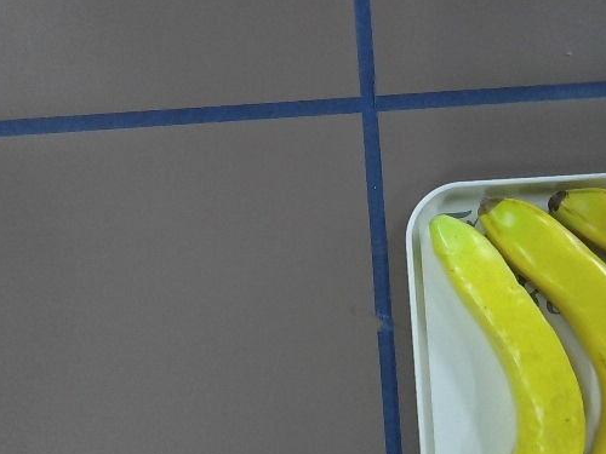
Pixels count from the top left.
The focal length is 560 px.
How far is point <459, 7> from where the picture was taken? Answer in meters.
Around 0.363m.
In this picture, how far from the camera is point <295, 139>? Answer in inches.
Around 14.1in.
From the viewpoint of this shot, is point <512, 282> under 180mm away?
Nope.
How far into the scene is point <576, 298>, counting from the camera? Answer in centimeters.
Around 32.0cm.
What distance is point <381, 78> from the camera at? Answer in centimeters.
Around 36.0cm.
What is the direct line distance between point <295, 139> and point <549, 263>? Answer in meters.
Around 0.168m.
